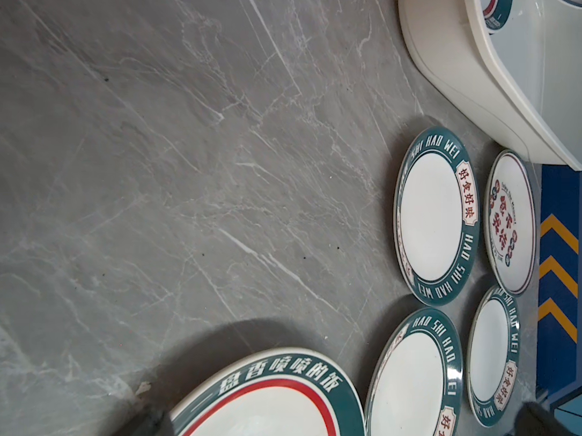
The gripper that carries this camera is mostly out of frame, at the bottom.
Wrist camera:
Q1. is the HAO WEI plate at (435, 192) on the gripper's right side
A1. Yep

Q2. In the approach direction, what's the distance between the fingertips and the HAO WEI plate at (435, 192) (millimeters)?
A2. 315 mm

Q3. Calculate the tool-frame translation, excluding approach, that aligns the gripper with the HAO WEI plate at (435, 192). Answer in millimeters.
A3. Right by 111 mm, down by 70 mm

